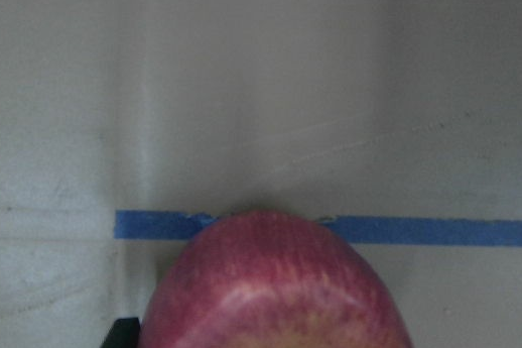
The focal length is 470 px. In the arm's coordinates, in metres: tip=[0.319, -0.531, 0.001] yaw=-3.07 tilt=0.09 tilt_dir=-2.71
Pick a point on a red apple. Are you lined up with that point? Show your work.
Red apple: at (268, 309)
Going straight down, the gripper lands at: (276, 317)
Error right in the image ≈ -0.009 m
Error up in the image ≈ 0.025 m
Image right, in the arm's axes = (cos(yaw), sin(yaw)) = (cos(-3.07), sin(-3.07)) = (-0.997, -0.072)
Image up, in the arm's axes = (-sin(yaw), cos(yaw)) = (0.072, -0.997)
Move = error right × image right + error up × image up = -0.009 × (-0.997, -0.072) + 0.025 × (0.072, -0.997) = (0.011, -0.024) m
Goal = tip + move = (0.319, -0.531) + (0.011, -0.024) = (0.330, -0.555) m
Distance to move = √(0.011² + (-0.024)²) = 0.026 m
Lined up (within 0.02 m)? 0.026 ≥ 0.02, so no
